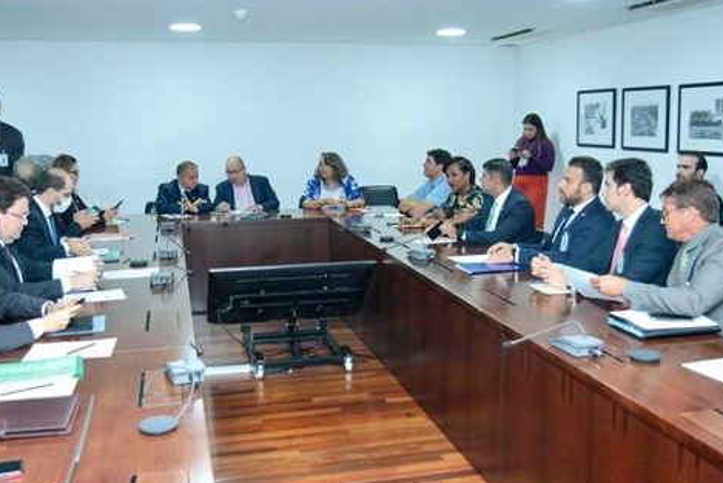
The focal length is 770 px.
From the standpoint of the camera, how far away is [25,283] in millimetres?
3396

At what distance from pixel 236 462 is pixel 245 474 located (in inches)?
5.2

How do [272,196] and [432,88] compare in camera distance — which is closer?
[272,196]

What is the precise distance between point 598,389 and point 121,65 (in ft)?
22.2

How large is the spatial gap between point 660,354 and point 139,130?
660cm

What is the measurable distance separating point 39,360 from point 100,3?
346cm

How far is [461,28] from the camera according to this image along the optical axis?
6.67 metres

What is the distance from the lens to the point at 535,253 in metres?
3.70

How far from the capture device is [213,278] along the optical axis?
156 inches

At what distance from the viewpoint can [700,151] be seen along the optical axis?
5.71 m

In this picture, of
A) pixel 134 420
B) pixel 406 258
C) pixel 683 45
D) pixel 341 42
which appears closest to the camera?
pixel 134 420

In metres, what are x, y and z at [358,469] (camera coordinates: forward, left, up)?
(3.26, 0.01, -0.96)

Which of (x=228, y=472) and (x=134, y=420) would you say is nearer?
(x=134, y=420)

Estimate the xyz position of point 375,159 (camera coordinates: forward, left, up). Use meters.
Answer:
(8.43, -0.15, 0.89)

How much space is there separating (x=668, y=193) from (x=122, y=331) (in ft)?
6.63

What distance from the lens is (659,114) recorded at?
20.1ft

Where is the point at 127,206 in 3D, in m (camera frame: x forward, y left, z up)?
(7.95, 2.40, 0.36)

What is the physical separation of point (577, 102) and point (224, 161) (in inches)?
142

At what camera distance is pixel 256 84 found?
8050 millimetres

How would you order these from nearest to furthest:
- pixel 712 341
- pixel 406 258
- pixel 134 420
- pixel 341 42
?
pixel 134 420, pixel 712 341, pixel 406 258, pixel 341 42

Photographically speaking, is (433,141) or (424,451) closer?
(424,451)

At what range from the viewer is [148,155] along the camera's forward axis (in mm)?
7941

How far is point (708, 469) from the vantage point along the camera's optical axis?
1712mm
